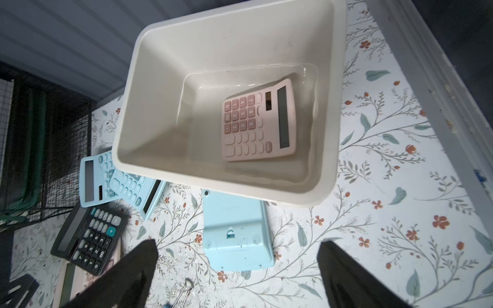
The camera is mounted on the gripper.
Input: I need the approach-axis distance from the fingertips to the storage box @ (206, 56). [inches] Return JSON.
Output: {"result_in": 10.8}
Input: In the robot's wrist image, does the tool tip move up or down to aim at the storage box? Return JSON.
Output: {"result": "up"}
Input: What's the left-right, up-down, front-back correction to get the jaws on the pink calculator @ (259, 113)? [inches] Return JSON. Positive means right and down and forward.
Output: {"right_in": 1.3, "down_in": -0.2, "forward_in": 9.7}
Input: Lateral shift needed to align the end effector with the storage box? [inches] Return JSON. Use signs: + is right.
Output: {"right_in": -2.3}
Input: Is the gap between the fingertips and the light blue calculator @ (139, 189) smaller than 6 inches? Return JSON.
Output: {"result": false}
